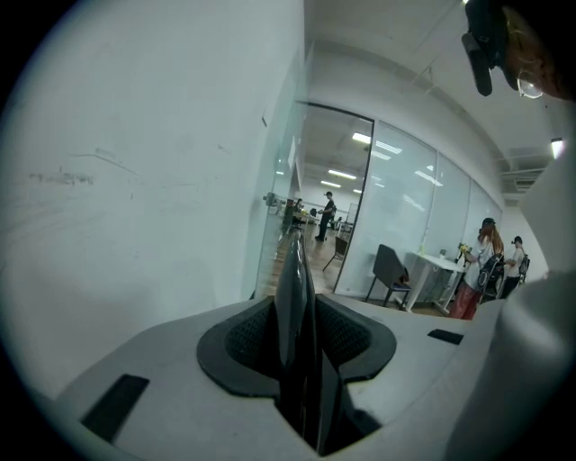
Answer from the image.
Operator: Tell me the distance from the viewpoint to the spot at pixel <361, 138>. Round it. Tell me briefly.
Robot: Along the camera's viewing axis, the spot at pixel <361, 138> is 257 cm out.
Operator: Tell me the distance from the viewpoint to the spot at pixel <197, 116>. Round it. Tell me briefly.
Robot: Along the camera's viewing axis, the spot at pixel <197, 116> is 24 cm out.
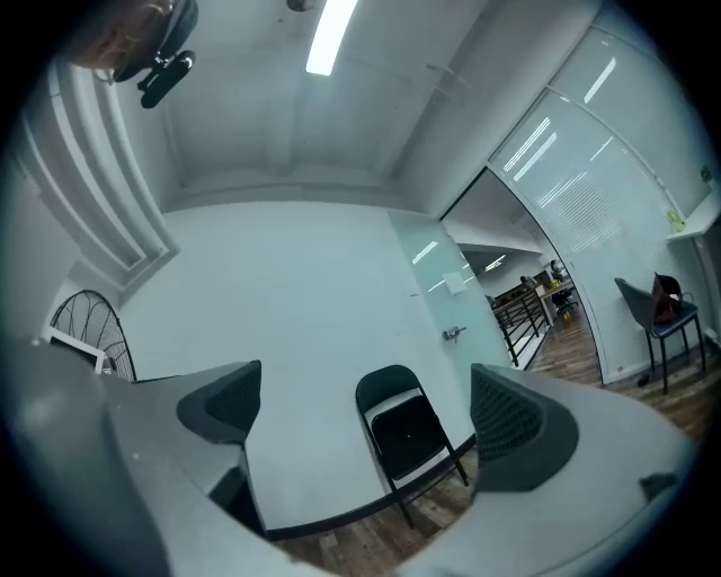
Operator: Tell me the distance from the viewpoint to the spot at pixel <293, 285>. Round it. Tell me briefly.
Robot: Along the camera's viewing axis, the spot at pixel <293, 285> is 112 cm out.
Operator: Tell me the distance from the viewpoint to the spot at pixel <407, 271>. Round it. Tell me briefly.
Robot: Along the camera's viewing axis, the spot at pixel <407, 271> is 154 cm out.
